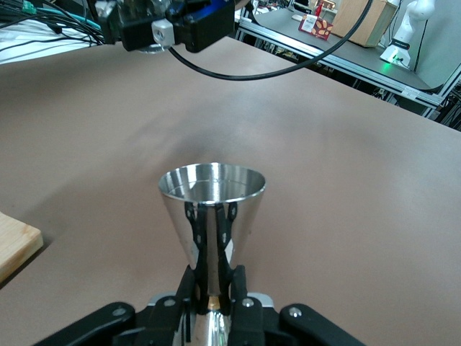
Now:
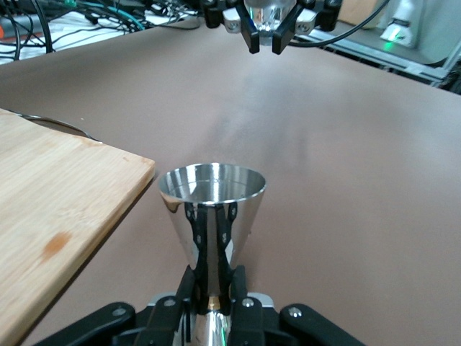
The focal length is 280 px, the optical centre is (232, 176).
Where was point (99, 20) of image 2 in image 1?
[64, 29]
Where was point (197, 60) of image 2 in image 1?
[162, 81]
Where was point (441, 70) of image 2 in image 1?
[437, 96]
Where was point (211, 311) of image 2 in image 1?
moved
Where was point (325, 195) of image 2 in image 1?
[264, 270]
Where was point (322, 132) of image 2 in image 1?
[285, 176]
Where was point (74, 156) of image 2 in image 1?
out of view
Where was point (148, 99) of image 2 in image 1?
[83, 131]
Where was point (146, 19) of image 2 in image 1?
hidden
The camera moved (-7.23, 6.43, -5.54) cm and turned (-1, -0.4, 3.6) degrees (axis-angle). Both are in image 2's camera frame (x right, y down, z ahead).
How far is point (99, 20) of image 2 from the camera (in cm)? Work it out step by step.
Match in image 1: (64, 29)
Lens distortion: small
With the camera's turn undone = (64, 29) rotated by (1, 0.4, -3.6) degrees = (56, 34)
Shift in x = 56 - 99 = -43 px
Pixels from centre = 56 - 232 = -176 px
Depth = (focal length · move right - pixels from centre · move ahead) / shift = (280 · (-7.23) - (-176) · (-5.54)) / (-43) = (-2024.4 - 975.04) / (-43) = -2999.44 / (-43) = 69.8 cm
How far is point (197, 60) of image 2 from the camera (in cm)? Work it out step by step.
Match in image 1: (162, 81)
Lens distortion: small
With the camera's turn undone = (162, 81) rotated by (1, 0.4, -3.6) degrees = (158, 80)
Shift in x = 158 - 197 = -39 px
Pixels from centre = 158 - 232 = -74 px
Depth = (focal length · move right - pixels from centre · move ahead) / shift = (280 · (-7.23) - (-74) · (-5.54)) / (-39) = (-2024.4 - 409.96) / (-39) = -2434.36 / (-39) = 62.4 cm
